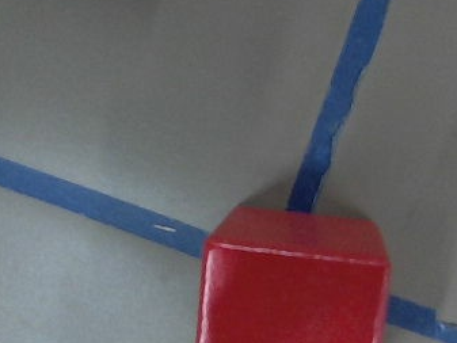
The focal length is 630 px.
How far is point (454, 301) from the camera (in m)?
0.21
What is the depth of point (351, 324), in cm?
16.2
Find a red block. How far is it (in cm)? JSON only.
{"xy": [293, 303], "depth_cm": 16.3}
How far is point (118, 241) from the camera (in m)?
0.22
